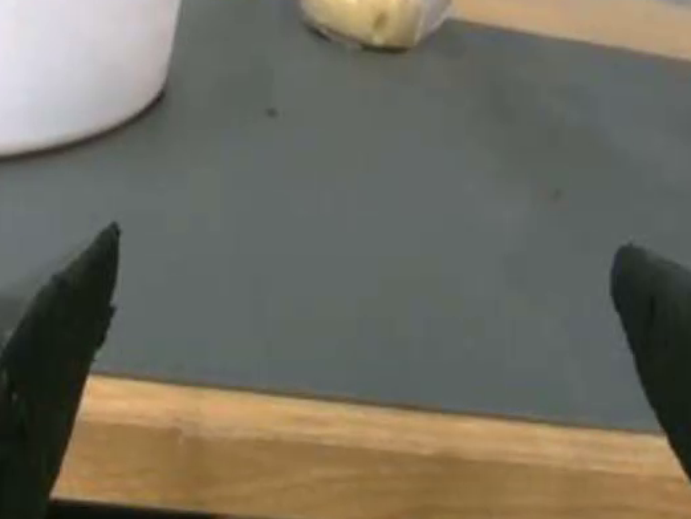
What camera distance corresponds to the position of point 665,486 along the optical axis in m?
0.174

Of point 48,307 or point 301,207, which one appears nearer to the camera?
point 48,307

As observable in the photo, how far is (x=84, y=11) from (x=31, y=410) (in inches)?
6.69

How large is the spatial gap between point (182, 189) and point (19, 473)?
0.532 ft

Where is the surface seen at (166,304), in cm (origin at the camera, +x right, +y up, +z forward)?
(-5.3, -1.0, 18.7)

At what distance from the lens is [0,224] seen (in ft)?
0.659

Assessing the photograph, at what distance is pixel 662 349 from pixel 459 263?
123 millimetres

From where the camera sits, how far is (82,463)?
0.156 m

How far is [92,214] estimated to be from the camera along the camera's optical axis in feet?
0.714

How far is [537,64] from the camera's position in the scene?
18.08 inches

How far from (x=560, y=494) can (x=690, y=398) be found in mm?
72

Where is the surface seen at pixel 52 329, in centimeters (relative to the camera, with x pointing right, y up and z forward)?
(-4.5, -0.8, 9.7)

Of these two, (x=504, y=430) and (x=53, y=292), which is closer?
(x=53, y=292)

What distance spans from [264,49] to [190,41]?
0.145 ft

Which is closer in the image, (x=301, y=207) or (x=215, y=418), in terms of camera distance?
(x=215, y=418)

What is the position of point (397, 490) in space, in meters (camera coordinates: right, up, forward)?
(0.013, -0.045, 0.168)

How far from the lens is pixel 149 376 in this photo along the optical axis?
0.164 meters

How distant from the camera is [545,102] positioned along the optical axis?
15.50 inches

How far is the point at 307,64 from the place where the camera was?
0.379 m

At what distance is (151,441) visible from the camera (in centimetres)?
15.5

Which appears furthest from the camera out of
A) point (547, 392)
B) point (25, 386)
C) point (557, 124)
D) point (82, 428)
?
point (557, 124)

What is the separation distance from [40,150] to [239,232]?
0.280 ft

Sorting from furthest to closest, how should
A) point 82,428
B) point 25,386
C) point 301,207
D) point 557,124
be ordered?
1. point 557,124
2. point 301,207
3. point 82,428
4. point 25,386
